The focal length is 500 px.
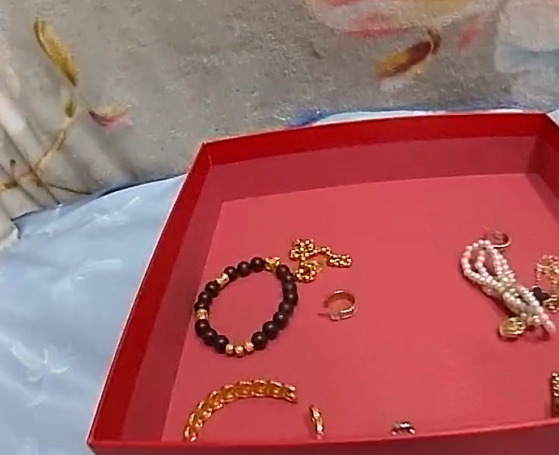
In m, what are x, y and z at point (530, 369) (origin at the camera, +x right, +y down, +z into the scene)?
(0.112, 0.058, 0.195)

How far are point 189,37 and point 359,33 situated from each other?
13.1cm

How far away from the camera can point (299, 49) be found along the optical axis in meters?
0.376

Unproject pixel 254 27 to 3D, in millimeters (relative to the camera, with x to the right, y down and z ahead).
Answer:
(-18, -158, 369)

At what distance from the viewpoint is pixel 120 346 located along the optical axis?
18.1 cm

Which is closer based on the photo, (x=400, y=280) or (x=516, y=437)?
(x=516, y=437)

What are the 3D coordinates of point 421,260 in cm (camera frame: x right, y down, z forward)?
(7.9, 1.6, 27.0)

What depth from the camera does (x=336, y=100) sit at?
0.397 metres

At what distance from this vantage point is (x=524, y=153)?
32.5 centimetres

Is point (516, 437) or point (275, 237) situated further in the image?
point (275, 237)

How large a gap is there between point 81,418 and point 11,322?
0.110 metres

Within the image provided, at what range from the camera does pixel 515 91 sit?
0.355 meters

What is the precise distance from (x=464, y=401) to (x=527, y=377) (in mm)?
33

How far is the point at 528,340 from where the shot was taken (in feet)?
0.686

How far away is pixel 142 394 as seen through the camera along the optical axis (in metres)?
0.189

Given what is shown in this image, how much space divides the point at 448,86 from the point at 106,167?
31.2 cm

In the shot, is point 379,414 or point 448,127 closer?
point 379,414

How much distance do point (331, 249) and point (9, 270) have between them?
241mm

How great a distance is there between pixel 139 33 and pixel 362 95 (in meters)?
0.186

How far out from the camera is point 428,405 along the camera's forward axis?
190mm

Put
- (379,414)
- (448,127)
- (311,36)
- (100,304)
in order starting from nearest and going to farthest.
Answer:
(379,414) < (100,304) < (448,127) < (311,36)

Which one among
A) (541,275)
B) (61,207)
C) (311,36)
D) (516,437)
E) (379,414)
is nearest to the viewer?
(516,437)

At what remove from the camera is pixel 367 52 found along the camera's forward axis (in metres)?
0.364
